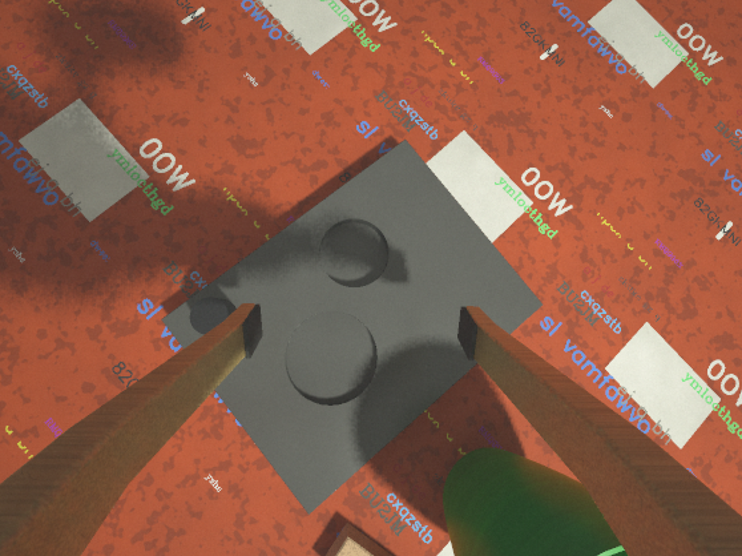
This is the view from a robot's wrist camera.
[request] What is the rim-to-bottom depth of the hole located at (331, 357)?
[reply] 0.6 cm
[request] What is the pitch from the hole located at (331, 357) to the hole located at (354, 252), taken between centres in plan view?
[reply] 6.1 cm
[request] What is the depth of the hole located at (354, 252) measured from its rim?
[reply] 0.9 cm
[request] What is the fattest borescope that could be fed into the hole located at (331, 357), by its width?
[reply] 5.2 cm
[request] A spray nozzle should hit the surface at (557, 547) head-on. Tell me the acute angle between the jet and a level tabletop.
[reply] 1°
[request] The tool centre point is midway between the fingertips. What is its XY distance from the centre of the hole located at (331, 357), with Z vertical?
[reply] 2.5 cm
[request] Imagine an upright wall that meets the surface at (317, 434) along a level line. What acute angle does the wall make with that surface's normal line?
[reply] 0°
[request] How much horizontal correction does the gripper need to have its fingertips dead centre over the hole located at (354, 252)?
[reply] 3.9 cm
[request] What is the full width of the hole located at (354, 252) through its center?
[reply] 4.1 cm
